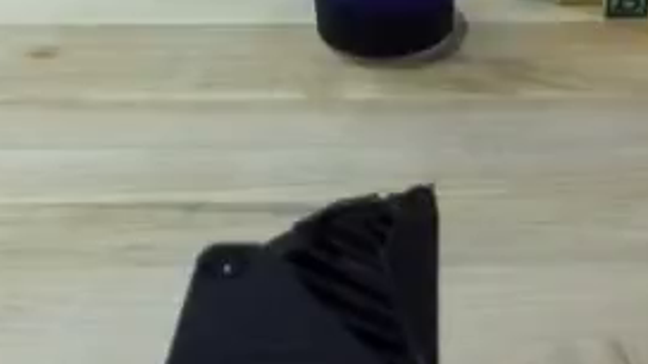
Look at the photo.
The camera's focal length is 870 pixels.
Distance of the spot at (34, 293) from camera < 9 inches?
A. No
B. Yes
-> A
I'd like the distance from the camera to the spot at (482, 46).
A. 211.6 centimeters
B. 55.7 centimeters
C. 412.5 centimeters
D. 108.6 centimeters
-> B
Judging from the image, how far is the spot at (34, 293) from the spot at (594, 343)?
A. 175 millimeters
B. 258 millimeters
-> B
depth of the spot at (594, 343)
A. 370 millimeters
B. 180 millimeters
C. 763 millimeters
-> A
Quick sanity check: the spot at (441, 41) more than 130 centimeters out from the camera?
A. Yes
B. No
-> B
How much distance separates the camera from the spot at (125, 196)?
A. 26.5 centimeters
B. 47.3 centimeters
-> B
